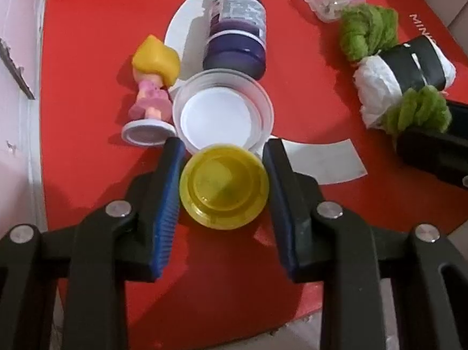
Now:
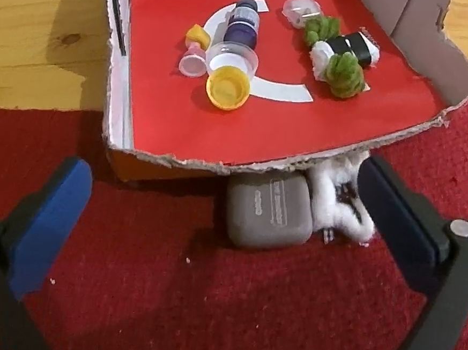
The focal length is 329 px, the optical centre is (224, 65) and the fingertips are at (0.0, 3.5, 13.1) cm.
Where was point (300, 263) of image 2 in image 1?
out of view
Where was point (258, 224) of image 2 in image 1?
out of view
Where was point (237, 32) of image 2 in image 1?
[229, 53]
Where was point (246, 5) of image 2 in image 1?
out of view
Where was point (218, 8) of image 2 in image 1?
out of view
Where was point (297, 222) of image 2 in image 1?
out of view
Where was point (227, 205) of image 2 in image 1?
out of view
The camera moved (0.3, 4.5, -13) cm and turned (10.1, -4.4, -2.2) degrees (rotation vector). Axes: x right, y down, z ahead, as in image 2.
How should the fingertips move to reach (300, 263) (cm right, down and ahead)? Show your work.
Match in image 1: out of view, so can't triangulate
Estimated depth ≈ 16.3 cm
Right of the camera ≈ 4.5 cm
Down from the camera ≈ 11.6 cm
From the fingertips = (right, down, depth) − fingertips = (4.5, 11.6, 16.3) − (0.0, 3.5, 13.1) = (4.5, 8.1, 3.2) cm
Would closing now pinch that exact spot? no
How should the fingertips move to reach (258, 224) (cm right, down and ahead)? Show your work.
Match in image 1: out of view, so can't triangulate
Estimated depth ≈ 16.3 cm
Right of the camera ≈ 1.9 cm
Down from the camera ≈ 8.6 cm
From the fingertips = (right, down, depth) − fingertips = (1.9, 8.6, 16.3) − (0.0, 3.5, 13.1) = (1.9, 5.1, 3.2) cm
Would closing now pinch that exact spot? no
